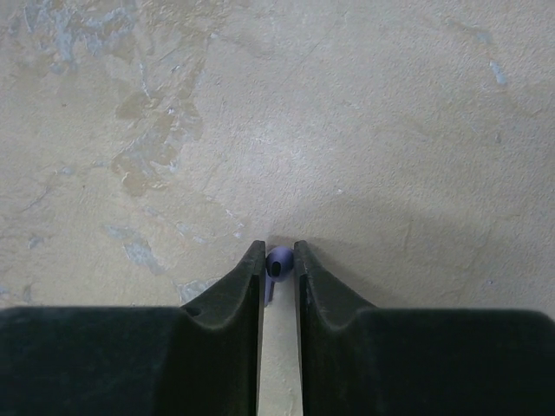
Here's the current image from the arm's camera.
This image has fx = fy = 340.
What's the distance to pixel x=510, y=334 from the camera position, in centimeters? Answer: 3.3 centimeters
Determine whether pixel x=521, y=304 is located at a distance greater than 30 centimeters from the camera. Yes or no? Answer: no
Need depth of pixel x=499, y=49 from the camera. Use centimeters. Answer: 12.1 centimeters
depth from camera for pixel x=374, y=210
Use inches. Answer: 5.6 inches
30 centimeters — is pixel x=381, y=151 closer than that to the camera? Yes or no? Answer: yes
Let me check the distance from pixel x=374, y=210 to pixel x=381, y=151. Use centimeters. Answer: 2.4 centimeters
